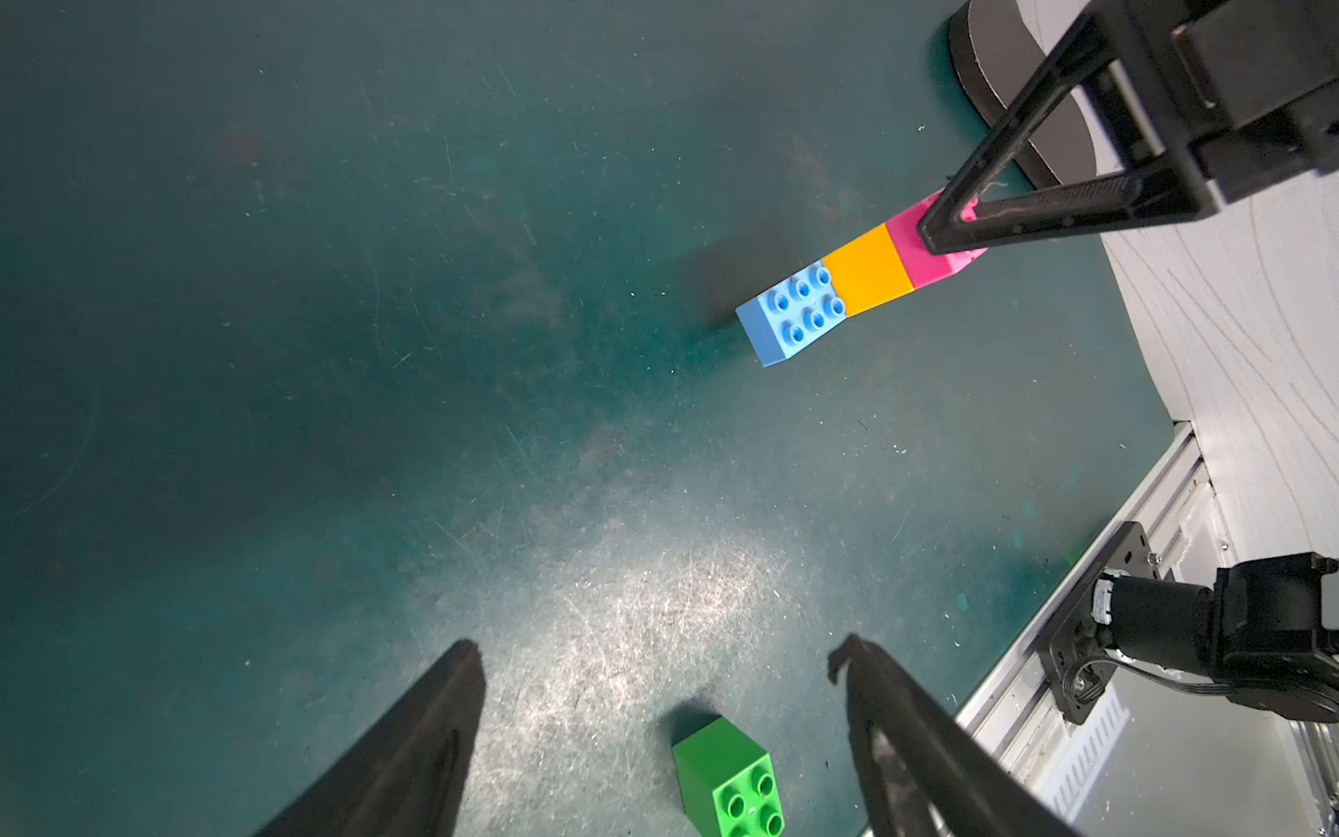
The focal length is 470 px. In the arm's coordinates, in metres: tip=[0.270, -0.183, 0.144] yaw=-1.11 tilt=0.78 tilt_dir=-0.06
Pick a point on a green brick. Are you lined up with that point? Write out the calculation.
Green brick: at (723, 777)
Where the gripper would land if lowered vertically: (537, 582)
Offset right in the image ≈ 0.076 m
Offset up in the image ≈ -0.076 m
Image right, in the arm's axes = (cos(yaw), sin(yaw)) = (cos(-1.11), sin(-1.11)) = (0.445, -0.896)
Image up, in the arm's axes = (-sin(yaw), cos(yaw)) = (0.896, 0.445)
Move = offset right × image right + offset up × image up = 0.076 × (0.445, -0.896) + (-0.076) × (0.896, 0.445) = (-0.034, -0.102) m
New position = tip + move = (0.270, -0.183) + (-0.034, -0.102) = (0.236, -0.285) m
Length of the move = √((-0.034)² + (-0.102)²) = 0.108 m
Lined up (within 0.02 m)? 0.108 ≥ 0.02, so no
